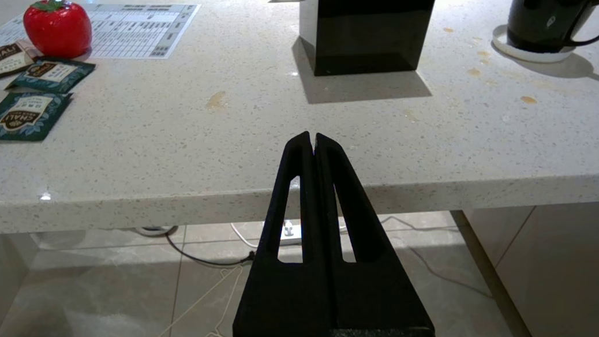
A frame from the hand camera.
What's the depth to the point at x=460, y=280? roughly 126 cm
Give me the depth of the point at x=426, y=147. roughly 38 cm
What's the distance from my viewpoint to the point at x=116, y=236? roughly 135 cm
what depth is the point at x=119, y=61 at roughly 51 cm
